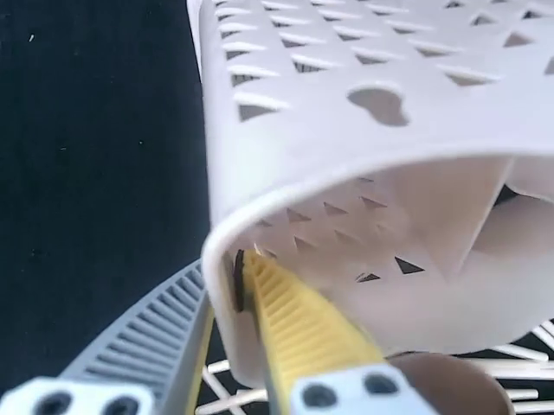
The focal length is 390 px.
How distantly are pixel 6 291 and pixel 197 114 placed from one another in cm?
15.7

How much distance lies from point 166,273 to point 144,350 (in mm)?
157

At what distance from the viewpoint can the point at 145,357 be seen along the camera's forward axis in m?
0.09

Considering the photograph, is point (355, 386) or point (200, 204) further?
point (200, 204)

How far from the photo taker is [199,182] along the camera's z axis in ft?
0.78

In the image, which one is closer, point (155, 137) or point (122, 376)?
point (122, 376)

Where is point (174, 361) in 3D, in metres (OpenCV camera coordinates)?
(-0.022, 0.034, 0.086)

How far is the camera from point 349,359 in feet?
0.28

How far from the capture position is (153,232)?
23.8cm

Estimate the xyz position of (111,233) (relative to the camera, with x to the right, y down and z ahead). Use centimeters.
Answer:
(-10.0, 1.5, 23.7)

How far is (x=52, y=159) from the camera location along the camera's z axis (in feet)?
0.77

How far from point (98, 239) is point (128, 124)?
7.2cm

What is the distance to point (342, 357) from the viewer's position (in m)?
0.09

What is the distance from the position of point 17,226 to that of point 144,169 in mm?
82

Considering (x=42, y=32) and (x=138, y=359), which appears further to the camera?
(x=42, y=32)

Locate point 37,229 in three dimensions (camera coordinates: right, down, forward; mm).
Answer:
(-143, 13, 235)

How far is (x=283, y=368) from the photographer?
0.08 metres

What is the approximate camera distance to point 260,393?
0.24 metres

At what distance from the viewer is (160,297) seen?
104 millimetres

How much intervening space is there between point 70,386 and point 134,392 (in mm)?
12

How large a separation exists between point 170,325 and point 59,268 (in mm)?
176
